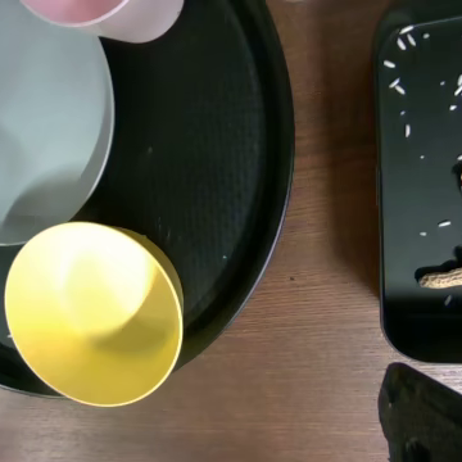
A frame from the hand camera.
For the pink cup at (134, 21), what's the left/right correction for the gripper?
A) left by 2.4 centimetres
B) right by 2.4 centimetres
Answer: A) left by 2.4 centimetres
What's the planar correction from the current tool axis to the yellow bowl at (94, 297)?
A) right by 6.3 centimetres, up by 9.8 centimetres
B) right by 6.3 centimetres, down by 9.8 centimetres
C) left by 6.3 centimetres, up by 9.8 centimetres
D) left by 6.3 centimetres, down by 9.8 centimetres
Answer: D) left by 6.3 centimetres, down by 9.8 centimetres
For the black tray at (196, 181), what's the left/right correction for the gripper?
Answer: right by 1.0 centimetres
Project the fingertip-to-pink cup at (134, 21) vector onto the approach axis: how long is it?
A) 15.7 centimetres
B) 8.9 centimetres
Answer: A) 15.7 centimetres
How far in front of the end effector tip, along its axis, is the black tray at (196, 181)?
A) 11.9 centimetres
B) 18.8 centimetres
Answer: B) 18.8 centimetres
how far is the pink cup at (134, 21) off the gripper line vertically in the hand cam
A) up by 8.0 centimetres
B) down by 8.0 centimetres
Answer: A) up by 8.0 centimetres
